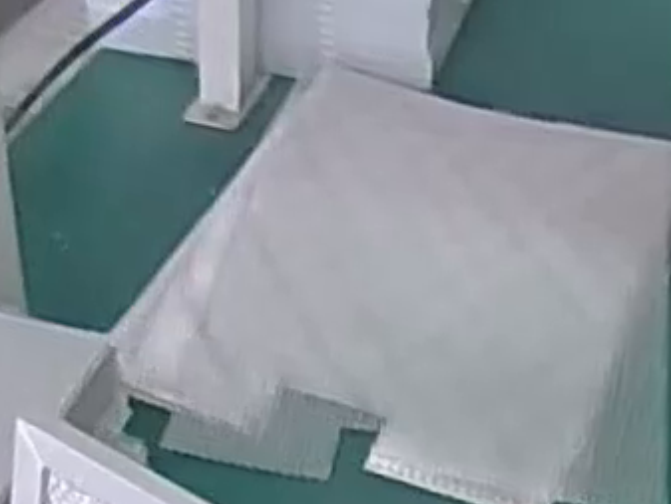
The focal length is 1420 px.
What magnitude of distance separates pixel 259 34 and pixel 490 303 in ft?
0.93

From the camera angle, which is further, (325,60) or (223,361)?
(325,60)

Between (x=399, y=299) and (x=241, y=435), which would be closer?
(x=241, y=435)

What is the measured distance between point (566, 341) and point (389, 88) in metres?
0.26

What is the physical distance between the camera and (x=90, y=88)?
1.01 m

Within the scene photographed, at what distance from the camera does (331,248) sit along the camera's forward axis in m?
0.84

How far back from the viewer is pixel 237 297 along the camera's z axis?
31.40 inches

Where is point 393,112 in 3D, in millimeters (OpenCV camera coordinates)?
(36, -90, 942)

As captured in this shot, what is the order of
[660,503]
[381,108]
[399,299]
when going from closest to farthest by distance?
[660,503] → [399,299] → [381,108]

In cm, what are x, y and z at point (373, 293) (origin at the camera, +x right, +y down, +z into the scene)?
(2.1, 2.4, 80.7)

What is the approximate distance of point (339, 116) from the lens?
0.94m

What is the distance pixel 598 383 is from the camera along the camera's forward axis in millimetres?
762

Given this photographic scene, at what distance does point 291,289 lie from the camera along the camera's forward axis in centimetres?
80.5

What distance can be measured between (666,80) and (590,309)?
21.14 inches

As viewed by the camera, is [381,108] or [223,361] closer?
[223,361]

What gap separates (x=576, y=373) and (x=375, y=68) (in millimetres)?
300

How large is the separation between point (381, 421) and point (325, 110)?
277 millimetres

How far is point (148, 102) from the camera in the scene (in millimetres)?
1016

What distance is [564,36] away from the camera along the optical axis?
125.8 centimetres

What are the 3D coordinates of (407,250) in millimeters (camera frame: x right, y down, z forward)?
(41, -1, 843)

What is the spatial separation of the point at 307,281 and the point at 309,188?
0.293 ft

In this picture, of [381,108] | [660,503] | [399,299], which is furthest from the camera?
[381,108]

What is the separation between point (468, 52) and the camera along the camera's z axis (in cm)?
122.8
